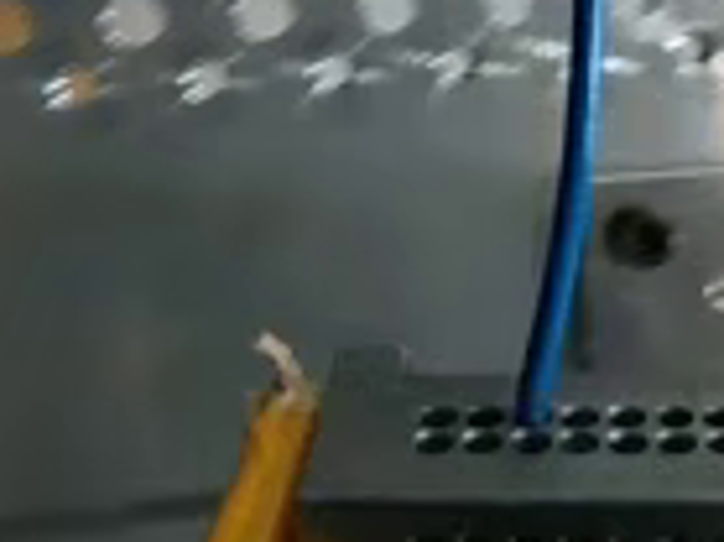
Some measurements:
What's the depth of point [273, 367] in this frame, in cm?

Point [273, 367] has a depth from the camera of 25.6 cm.

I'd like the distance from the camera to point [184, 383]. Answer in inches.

The camera is separated from point [184, 383] by 10.2 in.

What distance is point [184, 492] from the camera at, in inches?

Point [184, 492] appears at a camera distance of 10.3 in.

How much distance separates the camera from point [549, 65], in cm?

Relative to the camera, point [549, 65] sits at a depth of 25.4 cm.

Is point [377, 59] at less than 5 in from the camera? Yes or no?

No.

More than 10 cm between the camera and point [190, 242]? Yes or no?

Yes.

